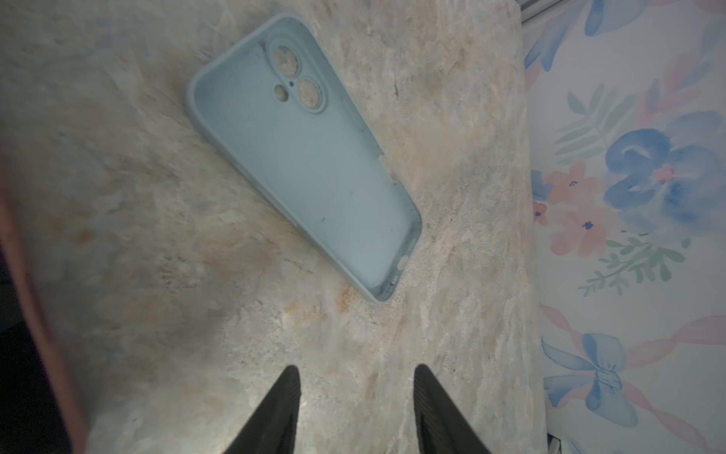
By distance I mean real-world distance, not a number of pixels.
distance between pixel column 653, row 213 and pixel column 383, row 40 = 44.6 centimetres
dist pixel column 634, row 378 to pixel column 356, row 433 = 50.1 centimetres
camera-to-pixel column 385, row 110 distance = 18.5 centimetres
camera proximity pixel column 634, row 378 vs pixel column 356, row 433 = Pixel column 356, row 433
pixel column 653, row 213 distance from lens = 35.6 centimetres
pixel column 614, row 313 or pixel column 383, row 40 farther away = Pixel column 614, row 313
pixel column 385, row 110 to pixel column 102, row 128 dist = 15.3 centimetres
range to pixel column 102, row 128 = 9.0 centimetres
